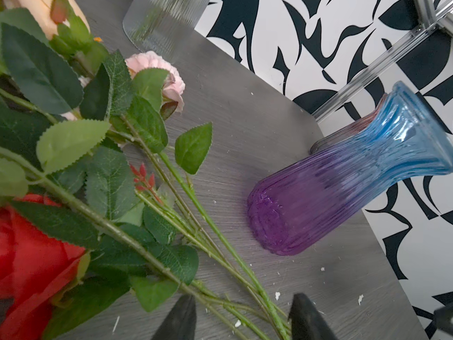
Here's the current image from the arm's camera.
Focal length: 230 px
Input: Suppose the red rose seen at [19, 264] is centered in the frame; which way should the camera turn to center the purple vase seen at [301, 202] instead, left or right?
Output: Right.
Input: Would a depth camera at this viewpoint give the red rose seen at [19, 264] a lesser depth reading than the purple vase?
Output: Yes.
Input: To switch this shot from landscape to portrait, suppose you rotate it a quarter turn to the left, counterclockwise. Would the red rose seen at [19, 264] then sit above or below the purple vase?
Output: Below.
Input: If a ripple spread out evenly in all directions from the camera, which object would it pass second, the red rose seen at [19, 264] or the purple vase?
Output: The purple vase.
